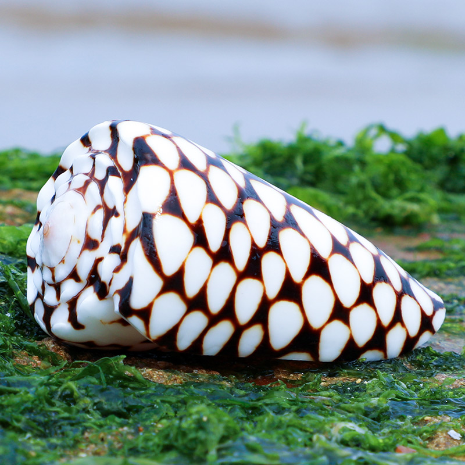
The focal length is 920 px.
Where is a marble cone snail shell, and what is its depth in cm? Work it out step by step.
Pixel: (207, 260)
Edge pixels: (39, 214), (440, 324)
Apparent span = sqrt((440 - 39)^2 + (324 - 214)^2) = 416 px
Real span ≈ 6.5 cm
Distance from the camera = focal length * real span / apparent span = 920 * 6.5 / 416 = 14.4 cm
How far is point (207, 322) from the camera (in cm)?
14.1
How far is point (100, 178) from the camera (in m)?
0.14
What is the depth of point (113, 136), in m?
0.15
